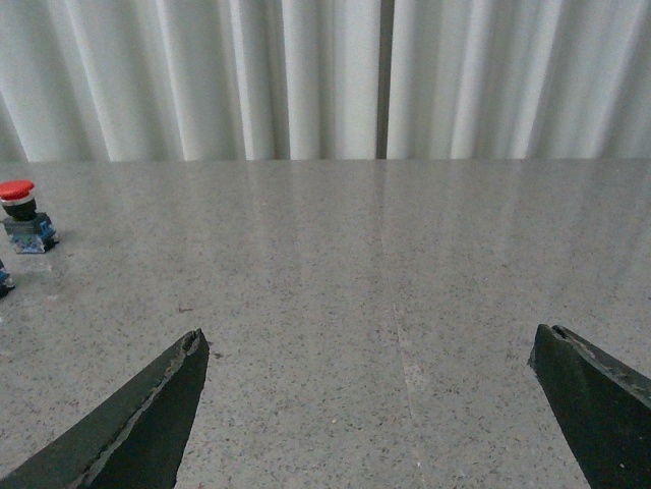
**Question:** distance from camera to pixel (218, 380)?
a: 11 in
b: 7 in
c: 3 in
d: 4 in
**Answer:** a: 11 in

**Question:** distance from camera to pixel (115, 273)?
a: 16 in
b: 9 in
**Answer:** a: 16 in

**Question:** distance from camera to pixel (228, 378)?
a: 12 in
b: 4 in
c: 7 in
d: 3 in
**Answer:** a: 12 in

